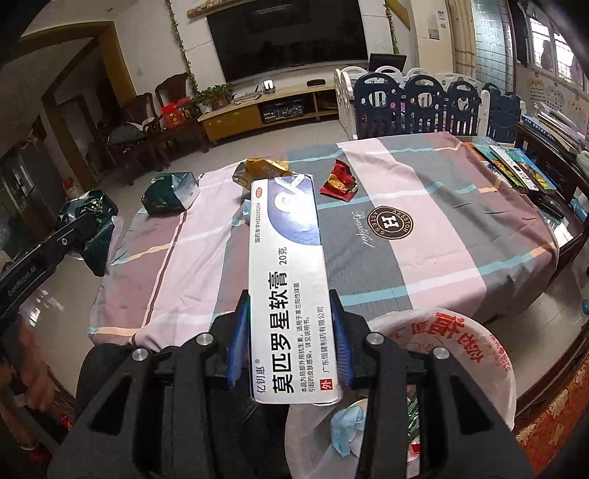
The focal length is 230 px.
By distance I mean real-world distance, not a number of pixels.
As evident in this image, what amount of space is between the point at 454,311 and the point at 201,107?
8.867ft

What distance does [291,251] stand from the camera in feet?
0.388

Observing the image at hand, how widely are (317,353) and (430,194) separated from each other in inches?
16.94

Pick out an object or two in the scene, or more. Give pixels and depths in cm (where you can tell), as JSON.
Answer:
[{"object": "green bag", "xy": [168, 192], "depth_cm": 50.7}, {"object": "red wrapper", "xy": [339, 180], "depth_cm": 45.2}, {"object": "yellow bag", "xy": [263, 167], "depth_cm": 42.2}, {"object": "white trash bag", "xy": [477, 376]}, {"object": "checked tablecloth", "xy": [405, 265], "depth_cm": 30.3}]

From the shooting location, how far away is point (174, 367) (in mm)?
64

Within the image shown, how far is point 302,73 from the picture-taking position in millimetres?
2084

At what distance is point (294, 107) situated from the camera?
6.800 ft

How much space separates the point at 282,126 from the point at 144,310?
239.5 cm

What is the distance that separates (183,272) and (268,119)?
2.200 meters

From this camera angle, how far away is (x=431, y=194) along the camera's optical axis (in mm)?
392

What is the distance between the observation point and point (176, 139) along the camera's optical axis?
8.163 ft

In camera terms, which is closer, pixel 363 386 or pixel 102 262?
pixel 363 386

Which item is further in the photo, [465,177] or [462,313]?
[465,177]

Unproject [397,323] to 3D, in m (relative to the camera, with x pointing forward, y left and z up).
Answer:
(0.241, -0.128, -0.102)

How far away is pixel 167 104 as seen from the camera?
220.0cm

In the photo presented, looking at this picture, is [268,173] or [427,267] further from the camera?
[268,173]

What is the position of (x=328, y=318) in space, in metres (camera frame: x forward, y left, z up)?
(0.097, -0.016, -0.036)

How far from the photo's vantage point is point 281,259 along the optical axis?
117mm
